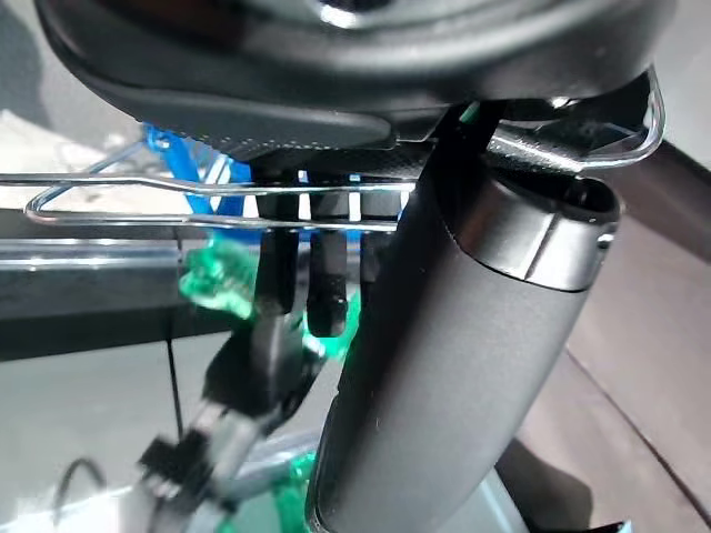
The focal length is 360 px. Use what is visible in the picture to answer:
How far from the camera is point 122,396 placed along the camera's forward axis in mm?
790

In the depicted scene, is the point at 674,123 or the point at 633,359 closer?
the point at 674,123

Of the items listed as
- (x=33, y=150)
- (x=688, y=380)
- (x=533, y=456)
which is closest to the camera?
(x=33, y=150)

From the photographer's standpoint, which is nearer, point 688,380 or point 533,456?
point 688,380

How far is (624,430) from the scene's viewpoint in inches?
40.26

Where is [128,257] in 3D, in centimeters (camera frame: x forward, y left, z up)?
(68.6, 44.9, 1.5)

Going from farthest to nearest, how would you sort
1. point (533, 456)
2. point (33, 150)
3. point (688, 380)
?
1. point (533, 456)
2. point (688, 380)
3. point (33, 150)

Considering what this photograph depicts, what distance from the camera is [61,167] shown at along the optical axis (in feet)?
2.050

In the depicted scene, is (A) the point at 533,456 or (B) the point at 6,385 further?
(A) the point at 533,456

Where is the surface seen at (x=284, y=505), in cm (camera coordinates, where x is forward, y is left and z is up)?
(77.0, 16.9, -51.5)

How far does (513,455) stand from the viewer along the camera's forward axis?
4.226 ft

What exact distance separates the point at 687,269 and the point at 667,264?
0.040 metres

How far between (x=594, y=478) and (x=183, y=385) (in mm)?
1209

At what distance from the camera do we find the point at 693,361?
86.5 cm

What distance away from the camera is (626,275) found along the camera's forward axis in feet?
3.170

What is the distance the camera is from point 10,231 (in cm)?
62.5

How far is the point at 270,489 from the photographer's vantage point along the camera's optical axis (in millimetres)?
771

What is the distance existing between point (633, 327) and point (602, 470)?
46.4cm

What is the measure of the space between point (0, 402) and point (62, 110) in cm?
57.8

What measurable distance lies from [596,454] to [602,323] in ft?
1.370

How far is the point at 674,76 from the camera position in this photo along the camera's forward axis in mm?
673

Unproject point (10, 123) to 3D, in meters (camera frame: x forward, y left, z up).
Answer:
(0.551, 0.548, 0.220)
